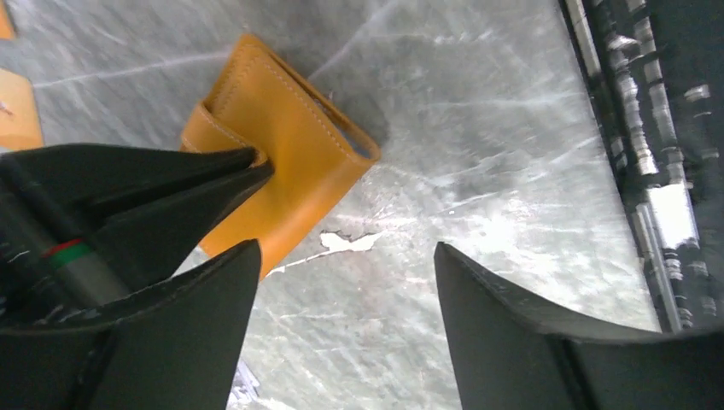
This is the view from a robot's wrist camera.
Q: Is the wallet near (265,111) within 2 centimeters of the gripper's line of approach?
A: no
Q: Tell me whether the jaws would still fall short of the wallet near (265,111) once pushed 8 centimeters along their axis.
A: no
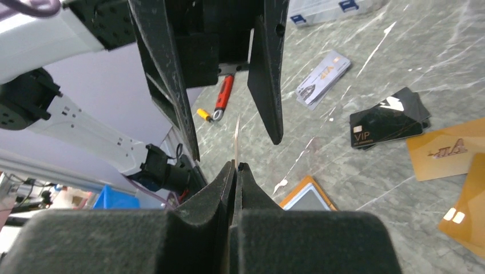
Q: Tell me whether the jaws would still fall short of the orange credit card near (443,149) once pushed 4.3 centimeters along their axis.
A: yes
